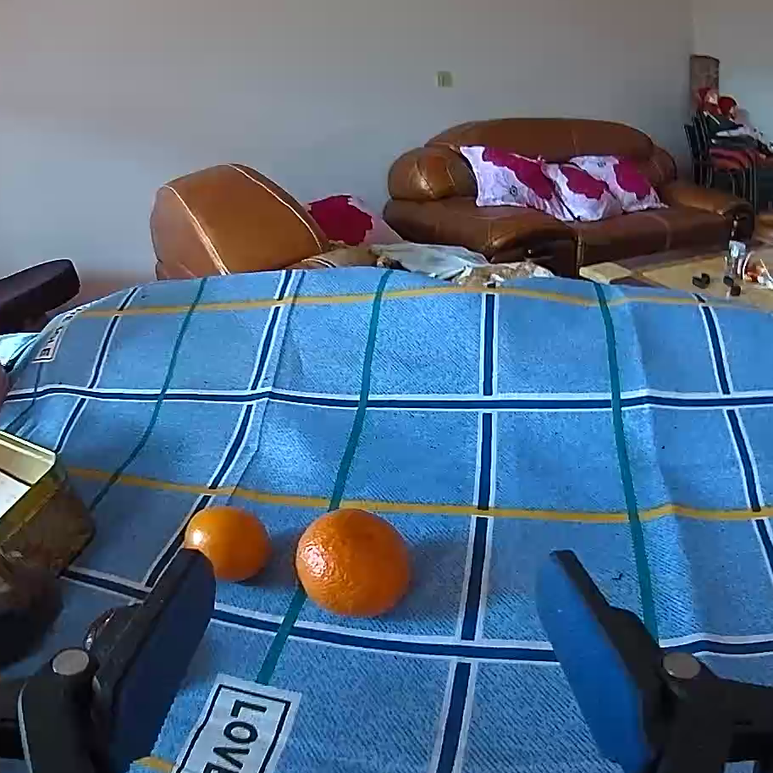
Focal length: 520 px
[request] Need depth of the smaller orange at [228, 541] from the camera. (in centimeters) Tell me briefly.
[reply] Roughly 22.1 centimetres from the viewpoint.
[request] Quick check: width of the larger orange at [353, 560], in centimeters? Tell me briefly.
[reply] roughly 4.8 centimetres
[request] Give an estimate of the distance between the dark fruit at [16, 590] and the larger orange at [353, 560]. (in centimeters) Tell me briefly.
[reply] Close to 12.5 centimetres.
